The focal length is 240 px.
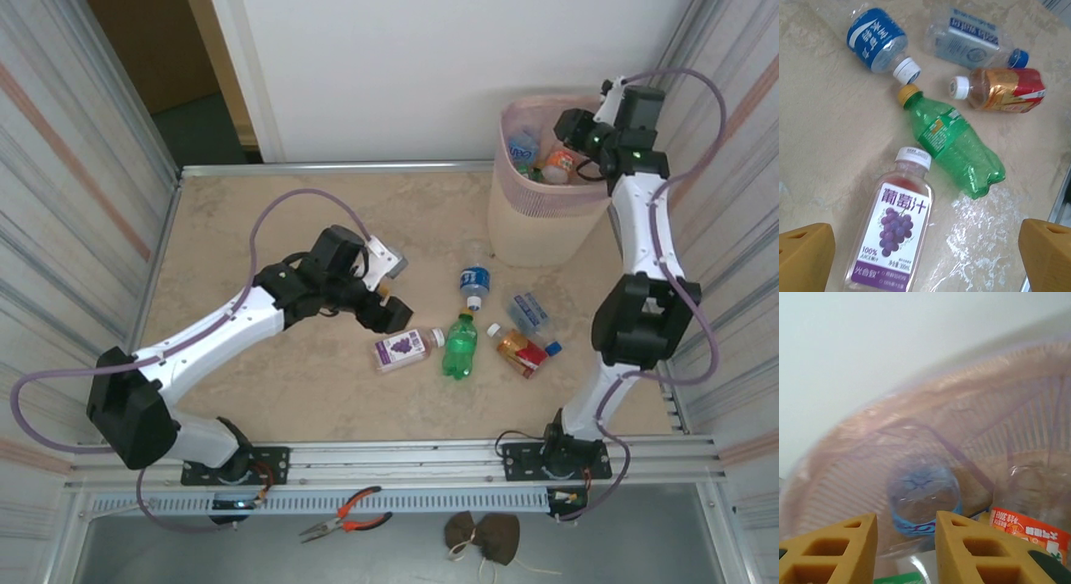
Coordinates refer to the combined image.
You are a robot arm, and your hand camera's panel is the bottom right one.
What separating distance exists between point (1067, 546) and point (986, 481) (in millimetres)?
87

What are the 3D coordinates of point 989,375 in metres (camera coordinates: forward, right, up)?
(0.154, 0.040, 0.039)

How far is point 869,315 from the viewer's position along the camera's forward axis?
12.16 inches

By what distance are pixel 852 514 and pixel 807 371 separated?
0.916 ft

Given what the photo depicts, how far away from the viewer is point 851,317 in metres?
0.310

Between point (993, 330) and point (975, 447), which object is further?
point (993, 330)

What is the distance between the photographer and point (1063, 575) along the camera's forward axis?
5.7 centimetres

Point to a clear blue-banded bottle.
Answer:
[924,502]

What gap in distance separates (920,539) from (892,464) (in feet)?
0.243

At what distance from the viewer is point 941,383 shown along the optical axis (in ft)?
0.535

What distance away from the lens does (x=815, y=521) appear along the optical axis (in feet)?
0.598

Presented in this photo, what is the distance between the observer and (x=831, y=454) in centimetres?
18.4

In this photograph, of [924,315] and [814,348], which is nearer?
[924,315]

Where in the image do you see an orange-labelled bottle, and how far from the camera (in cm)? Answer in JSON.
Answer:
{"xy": [1028, 530], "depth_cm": 17.3}

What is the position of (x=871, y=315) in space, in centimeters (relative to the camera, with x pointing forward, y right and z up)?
(30.9, -7.0, 16.2)

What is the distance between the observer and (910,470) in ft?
0.711

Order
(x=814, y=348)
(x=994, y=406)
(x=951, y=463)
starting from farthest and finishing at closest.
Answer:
(x=814, y=348) → (x=951, y=463) → (x=994, y=406)

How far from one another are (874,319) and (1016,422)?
0.241 meters

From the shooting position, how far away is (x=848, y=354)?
14.10 inches
